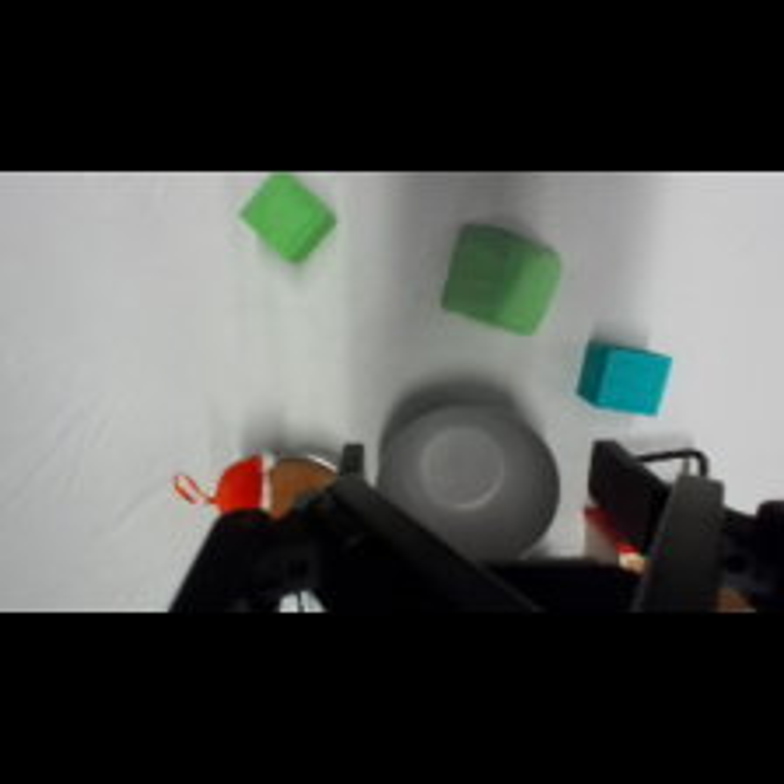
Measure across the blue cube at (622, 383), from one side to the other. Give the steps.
Actual size ~ 6.0 cm
Opposite edges: (617, 411), (630, 346)
Apparent size = sqrt((630 - 617)**2 + (411 - 346)**2) = 66 px
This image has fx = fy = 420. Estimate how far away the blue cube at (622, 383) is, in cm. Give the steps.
Depth = focal length * actual size / apparent size = 420 * 6.0 / 66 = 38.2 cm
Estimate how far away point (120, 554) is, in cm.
50.0
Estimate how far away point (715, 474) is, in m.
0.447
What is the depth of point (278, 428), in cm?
45.7
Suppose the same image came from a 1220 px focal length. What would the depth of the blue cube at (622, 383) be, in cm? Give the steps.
Depth = focal length * actual size / apparent size = 1220 * 6.0 / 66 = 110.9 cm
